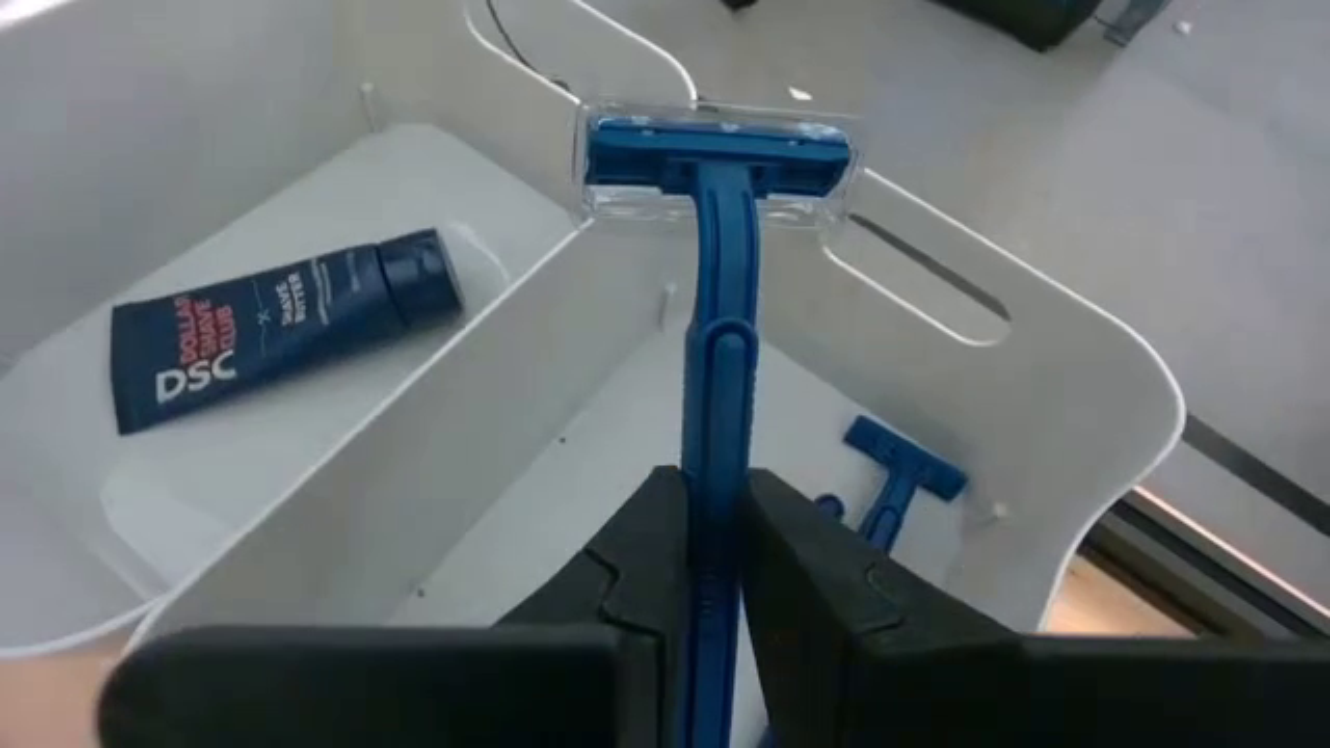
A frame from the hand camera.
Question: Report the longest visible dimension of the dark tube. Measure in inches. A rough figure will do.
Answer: 4 inches

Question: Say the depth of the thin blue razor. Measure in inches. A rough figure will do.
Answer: 4 inches

